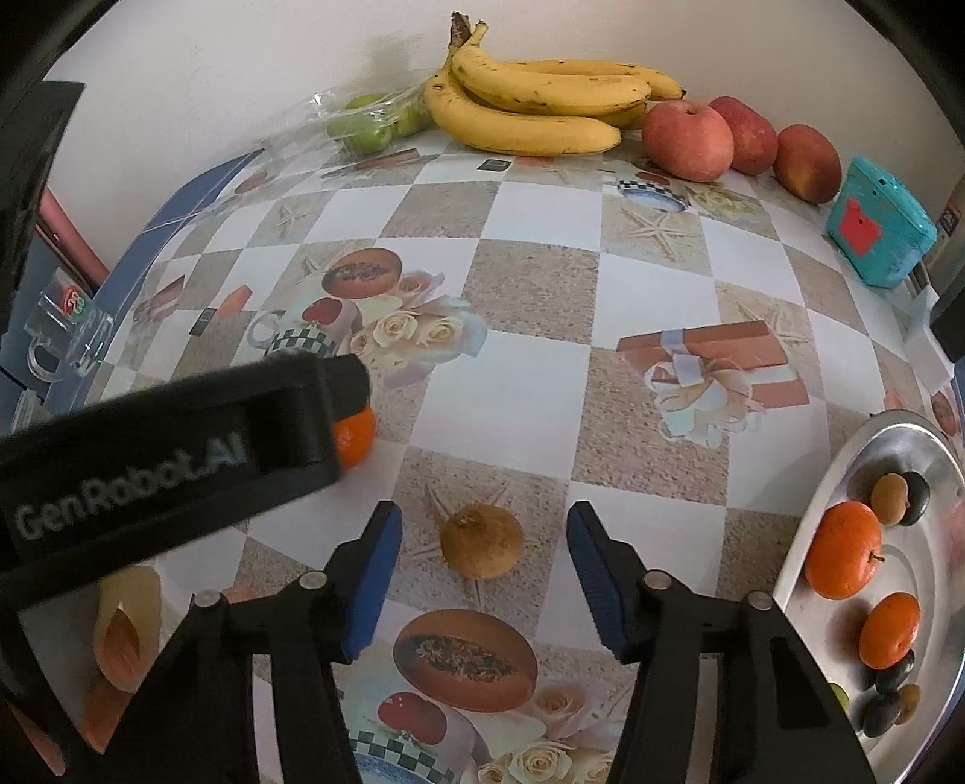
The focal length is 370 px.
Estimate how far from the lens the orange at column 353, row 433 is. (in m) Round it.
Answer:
0.13 metres from the camera.
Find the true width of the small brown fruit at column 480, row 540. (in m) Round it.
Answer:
I'd estimate 0.03 metres.
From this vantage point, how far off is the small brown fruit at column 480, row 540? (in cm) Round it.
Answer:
Its depth is about 11 centimetres.
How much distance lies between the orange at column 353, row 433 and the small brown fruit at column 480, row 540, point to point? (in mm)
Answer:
Looks like 61 millimetres.
